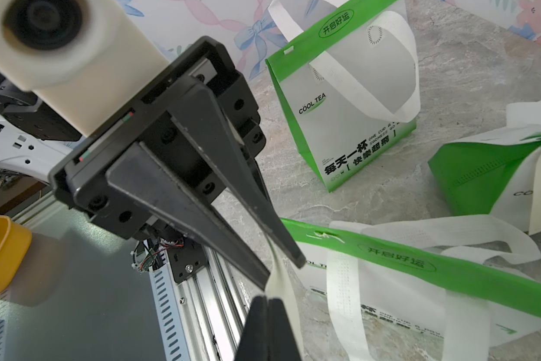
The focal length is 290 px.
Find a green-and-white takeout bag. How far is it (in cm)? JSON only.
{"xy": [377, 271], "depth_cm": 23.6}
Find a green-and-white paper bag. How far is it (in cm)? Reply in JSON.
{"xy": [345, 68], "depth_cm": 39.0}
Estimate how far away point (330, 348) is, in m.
0.417
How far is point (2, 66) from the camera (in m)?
0.082
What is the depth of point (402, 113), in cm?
37.7
